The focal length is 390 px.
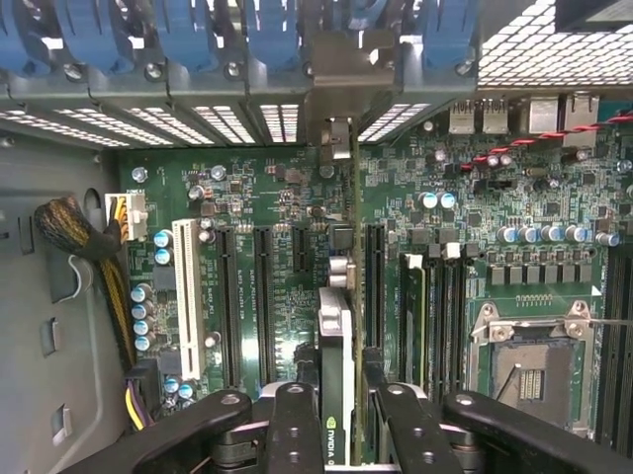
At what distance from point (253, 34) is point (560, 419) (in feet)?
0.883

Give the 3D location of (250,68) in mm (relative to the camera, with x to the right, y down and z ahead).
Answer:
(-17, -45, 100)

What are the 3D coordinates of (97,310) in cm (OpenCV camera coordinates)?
(-11.0, 3.5, 19.4)

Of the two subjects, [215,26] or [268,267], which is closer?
[215,26]

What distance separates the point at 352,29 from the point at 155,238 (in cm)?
15.3

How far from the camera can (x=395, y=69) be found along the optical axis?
0.102 metres

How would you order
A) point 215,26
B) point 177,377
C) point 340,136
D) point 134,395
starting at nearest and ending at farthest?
point 215,26, point 340,136, point 134,395, point 177,377

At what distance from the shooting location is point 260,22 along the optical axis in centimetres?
8.6

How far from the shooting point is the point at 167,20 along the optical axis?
0.083 m

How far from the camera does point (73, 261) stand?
163mm

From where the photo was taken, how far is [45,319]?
0.154 metres

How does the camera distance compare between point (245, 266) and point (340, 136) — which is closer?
point (340, 136)

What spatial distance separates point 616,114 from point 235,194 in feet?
0.698

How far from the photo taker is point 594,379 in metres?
0.234

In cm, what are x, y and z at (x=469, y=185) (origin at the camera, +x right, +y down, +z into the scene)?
(8.6, -3.2, 21.7)

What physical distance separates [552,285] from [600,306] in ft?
0.111

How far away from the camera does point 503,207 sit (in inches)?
8.65

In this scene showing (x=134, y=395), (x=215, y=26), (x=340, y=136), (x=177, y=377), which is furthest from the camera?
(x=177, y=377)

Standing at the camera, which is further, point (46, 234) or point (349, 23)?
point (46, 234)

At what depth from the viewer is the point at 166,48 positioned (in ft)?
0.291

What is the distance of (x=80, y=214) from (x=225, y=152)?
0.274 feet

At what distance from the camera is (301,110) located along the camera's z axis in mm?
124

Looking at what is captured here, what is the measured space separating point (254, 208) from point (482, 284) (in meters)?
0.137
